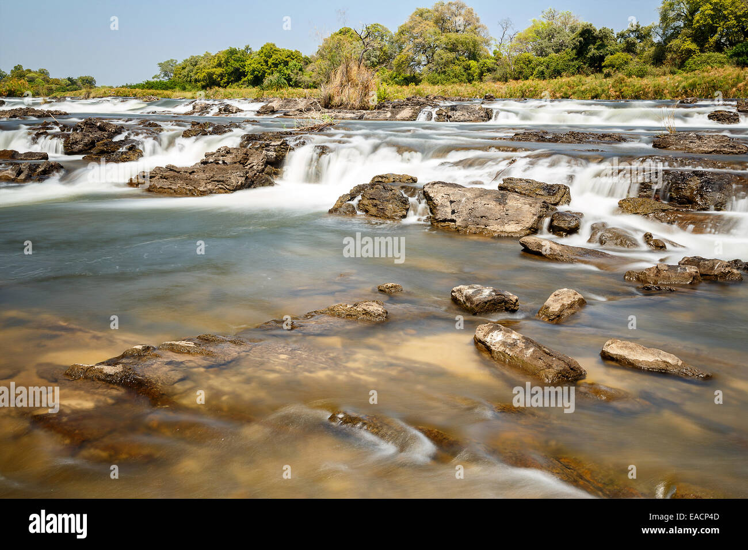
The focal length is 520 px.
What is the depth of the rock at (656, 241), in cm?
826.6
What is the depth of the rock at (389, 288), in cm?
612.9
